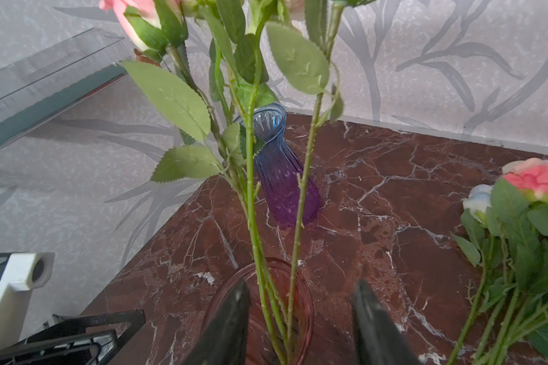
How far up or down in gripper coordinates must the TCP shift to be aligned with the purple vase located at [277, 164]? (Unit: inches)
5.1 in down
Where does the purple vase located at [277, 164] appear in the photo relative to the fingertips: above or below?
above
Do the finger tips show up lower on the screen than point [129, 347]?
no
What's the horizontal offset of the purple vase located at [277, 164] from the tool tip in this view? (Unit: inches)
1.1 in left
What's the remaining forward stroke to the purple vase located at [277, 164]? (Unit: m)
0.304 m
